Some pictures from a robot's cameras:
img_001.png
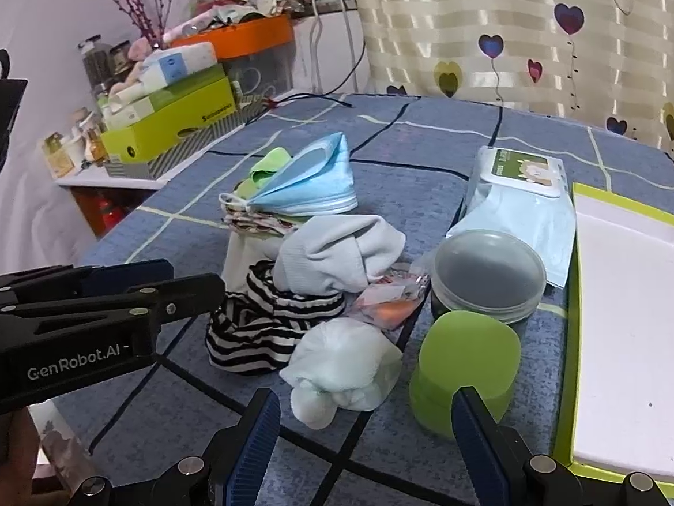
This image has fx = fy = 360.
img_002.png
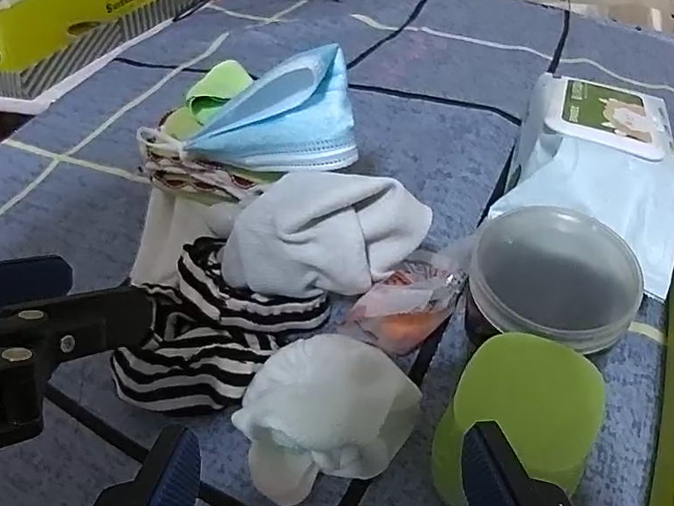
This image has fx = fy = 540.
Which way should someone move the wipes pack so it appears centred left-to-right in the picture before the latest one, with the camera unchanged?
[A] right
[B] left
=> [B]
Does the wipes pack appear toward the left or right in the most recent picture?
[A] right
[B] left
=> [A]
